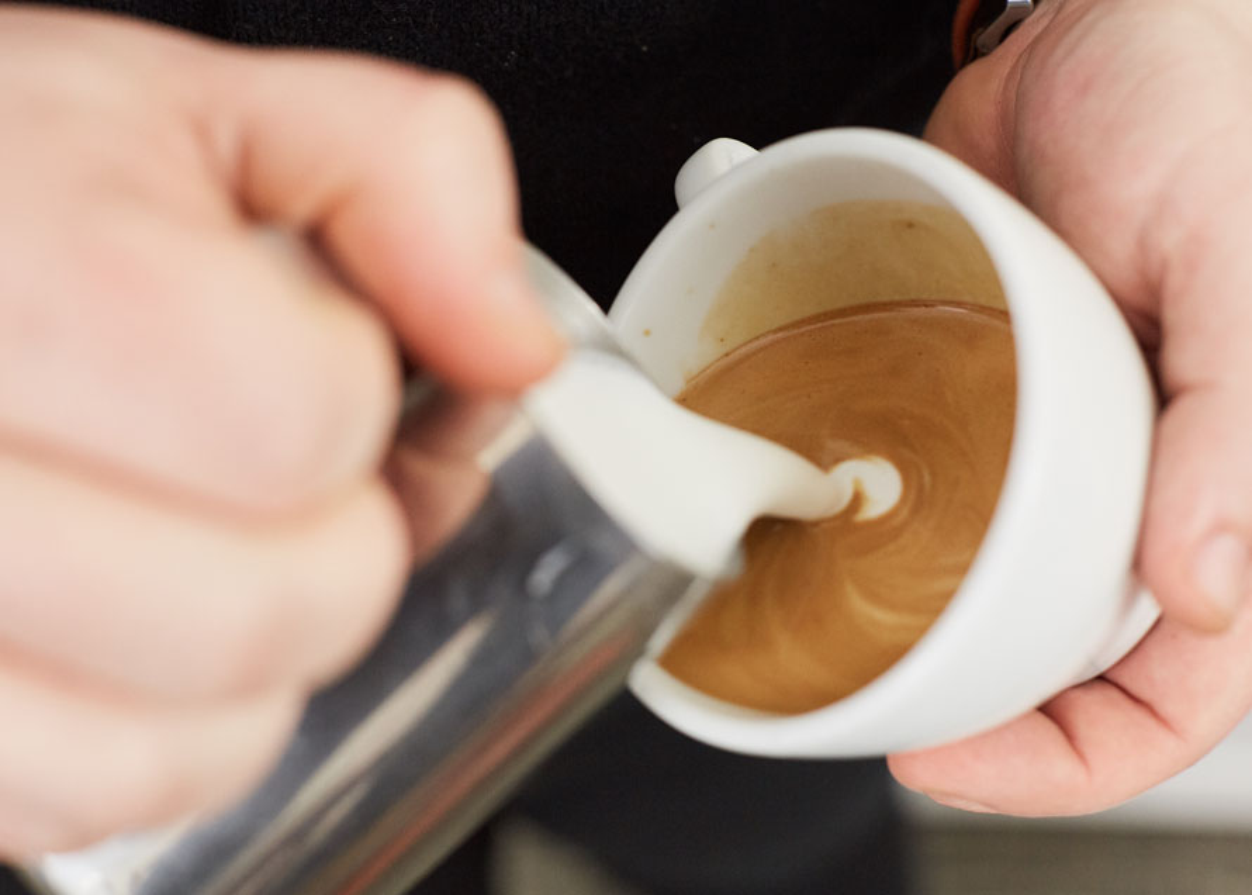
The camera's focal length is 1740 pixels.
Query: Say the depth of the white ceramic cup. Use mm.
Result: 239mm.
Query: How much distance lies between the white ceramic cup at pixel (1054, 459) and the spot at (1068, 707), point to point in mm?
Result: 110mm.
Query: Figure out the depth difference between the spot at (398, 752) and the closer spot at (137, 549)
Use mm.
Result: 36mm.
